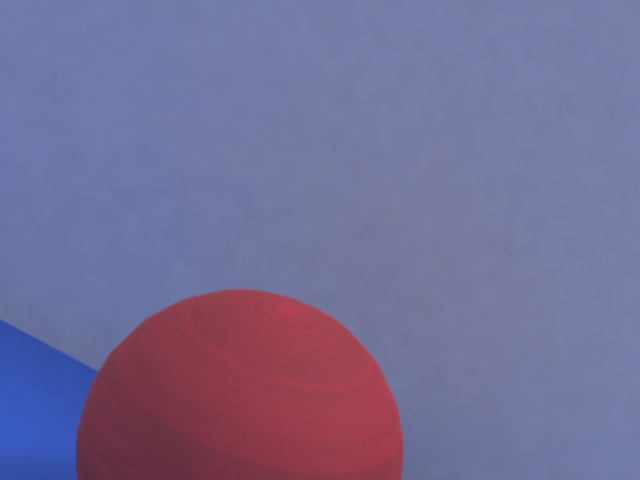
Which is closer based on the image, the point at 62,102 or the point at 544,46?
the point at 544,46

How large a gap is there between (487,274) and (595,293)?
0.03 meters

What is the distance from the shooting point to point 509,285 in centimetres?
41.6

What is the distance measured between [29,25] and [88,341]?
82 mm

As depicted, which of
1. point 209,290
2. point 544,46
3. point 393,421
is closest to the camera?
point 393,421

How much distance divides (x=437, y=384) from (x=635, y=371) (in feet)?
0.16

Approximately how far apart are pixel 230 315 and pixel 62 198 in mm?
113

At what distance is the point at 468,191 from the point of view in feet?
1.36

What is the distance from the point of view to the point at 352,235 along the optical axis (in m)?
0.43

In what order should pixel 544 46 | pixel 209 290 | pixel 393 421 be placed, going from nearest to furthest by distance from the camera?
pixel 393 421 → pixel 544 46 → pixel 209 290

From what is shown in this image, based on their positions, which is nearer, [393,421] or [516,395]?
[393,421]

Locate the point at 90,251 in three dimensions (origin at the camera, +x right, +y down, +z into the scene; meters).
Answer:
(-0.058, 0.003, 0.463)

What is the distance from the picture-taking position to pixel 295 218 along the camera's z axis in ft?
1.43

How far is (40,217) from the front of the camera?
0.47 m

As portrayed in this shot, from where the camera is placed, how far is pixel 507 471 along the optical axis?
42.6cm

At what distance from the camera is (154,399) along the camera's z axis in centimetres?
35.4

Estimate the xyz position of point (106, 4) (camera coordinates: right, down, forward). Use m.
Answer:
(-0.052, -0.057, 0.446)

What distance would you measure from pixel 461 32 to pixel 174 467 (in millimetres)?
123

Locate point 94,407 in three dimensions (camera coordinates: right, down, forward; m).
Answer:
(-0.045, 0.033, 0.366)

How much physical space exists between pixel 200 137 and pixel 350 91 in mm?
42

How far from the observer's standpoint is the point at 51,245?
46.8 centimetres

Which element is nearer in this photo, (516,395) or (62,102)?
(516,395)

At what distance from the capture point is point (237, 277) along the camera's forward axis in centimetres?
44.6
